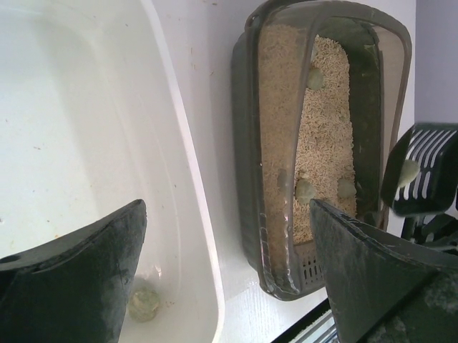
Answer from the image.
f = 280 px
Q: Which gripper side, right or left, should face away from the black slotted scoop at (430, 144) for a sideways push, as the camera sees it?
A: left
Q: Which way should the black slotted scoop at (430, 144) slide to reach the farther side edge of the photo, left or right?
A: left
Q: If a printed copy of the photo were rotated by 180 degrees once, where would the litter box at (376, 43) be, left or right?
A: left
